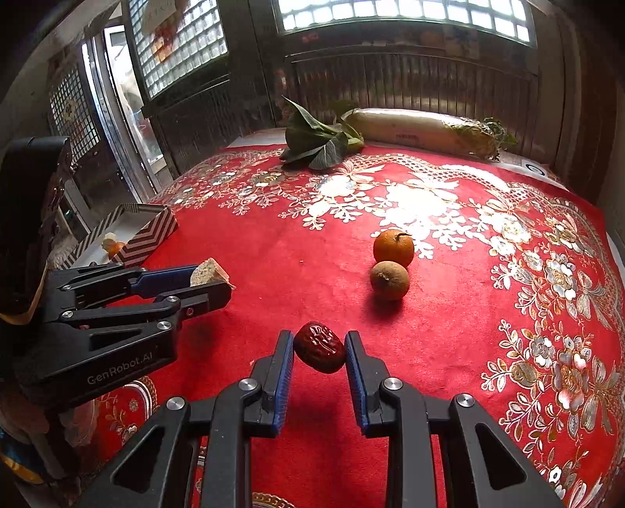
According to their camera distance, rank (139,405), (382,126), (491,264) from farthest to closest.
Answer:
(382,126), (491,264), (139,405)

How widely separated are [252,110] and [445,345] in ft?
2.65

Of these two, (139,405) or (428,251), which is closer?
(139,405)

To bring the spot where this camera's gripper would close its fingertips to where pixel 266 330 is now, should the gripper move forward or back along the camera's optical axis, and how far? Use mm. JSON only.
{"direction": "forward", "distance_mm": 37}

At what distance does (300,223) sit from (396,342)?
0.507 feet

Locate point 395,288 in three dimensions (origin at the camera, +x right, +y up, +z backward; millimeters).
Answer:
(53, -7, -150)

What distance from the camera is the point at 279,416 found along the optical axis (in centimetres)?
6.9

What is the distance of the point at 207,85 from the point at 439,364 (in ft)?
3.22

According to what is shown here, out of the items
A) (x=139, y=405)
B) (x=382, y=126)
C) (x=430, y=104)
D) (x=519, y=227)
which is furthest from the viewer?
(x=430, y=104)

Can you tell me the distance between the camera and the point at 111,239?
0.923ft

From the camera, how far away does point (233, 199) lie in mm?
309

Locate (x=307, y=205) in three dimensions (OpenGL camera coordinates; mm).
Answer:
(-8, 81, -262)

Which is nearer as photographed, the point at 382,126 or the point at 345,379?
the point at 345,379

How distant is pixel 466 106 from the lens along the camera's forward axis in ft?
1.17

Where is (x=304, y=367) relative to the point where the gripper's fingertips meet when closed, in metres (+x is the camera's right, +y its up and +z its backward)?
(-0.008, -0.019, -0.014)

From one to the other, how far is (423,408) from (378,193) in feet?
0.80

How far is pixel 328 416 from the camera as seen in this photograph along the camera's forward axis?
0.396ft

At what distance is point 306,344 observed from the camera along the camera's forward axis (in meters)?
0.11

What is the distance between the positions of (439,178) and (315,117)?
46.7 cm

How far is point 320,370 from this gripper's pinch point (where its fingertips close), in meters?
0.02

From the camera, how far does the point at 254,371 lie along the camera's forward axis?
0.289 ft

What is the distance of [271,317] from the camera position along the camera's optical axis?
0.567ft

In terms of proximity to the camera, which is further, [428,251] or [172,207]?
[172,207]

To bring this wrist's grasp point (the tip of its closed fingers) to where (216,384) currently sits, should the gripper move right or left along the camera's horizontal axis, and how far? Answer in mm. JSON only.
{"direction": "left", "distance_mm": 67}

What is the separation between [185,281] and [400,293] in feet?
0.51

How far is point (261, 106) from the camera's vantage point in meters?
0.59

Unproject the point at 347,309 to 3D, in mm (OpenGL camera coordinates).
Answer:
(23, -22, -168)
